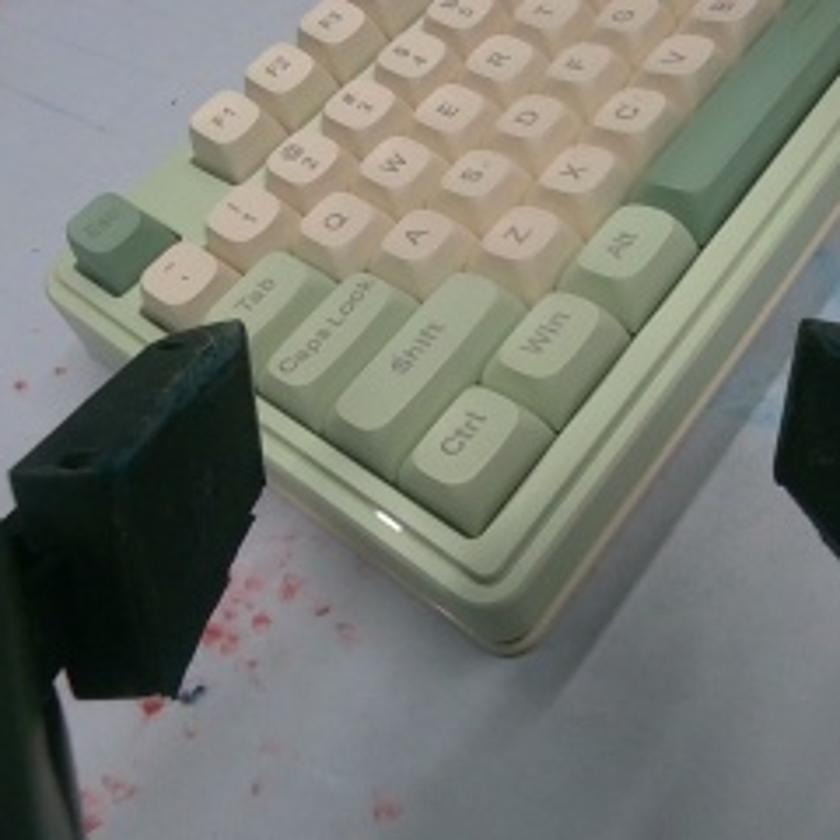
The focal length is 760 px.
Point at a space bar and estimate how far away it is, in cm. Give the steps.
Location: (708, 166)
Endpoints: (731, 75), (797, 126)
Span in pixels = sqrt((797 - 731)**2 + (126 - 75)**2) = 83 px
Real span ~ 1.7 cm
Depth = focal length * real span / span in pixels = 760 * 1.7 / 83 = 15.6 cm
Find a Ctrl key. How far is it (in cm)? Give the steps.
Location: (474, 456)
Endpoints: (435, 509), (514, 403)
Span in pixels = sqrt((514 - 435)**2 + (509 - 403)**2) = 132 px
Real span ~ 2.2 cm
Depth = focal length * real span / span in pixels = 760 * 2.2 / 132 = 12.7 cm
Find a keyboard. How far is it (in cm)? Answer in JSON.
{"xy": [502, 197], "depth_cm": 15.3}
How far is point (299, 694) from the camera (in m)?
0.139
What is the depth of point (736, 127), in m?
0.148
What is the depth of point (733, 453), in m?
0.143
